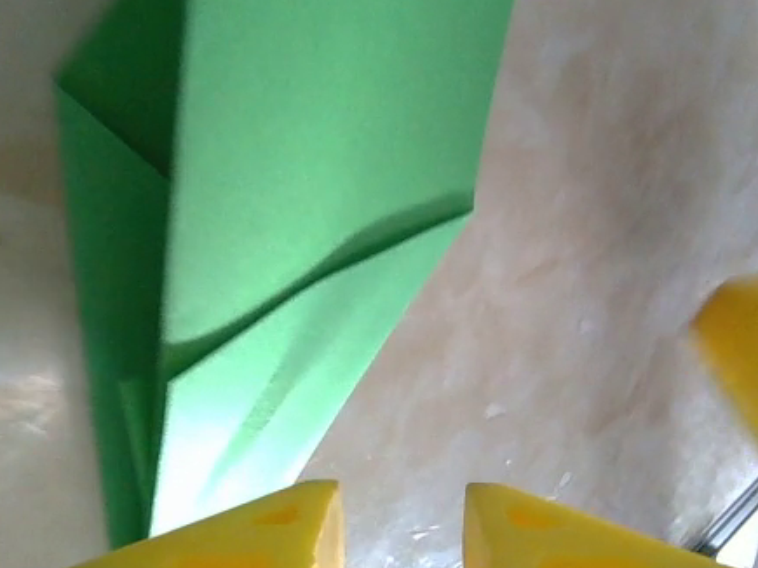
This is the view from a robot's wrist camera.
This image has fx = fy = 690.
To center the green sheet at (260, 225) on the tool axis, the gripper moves 2.4 cm to the left and 2.8 cm up.
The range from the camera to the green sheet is 11.3 cm.
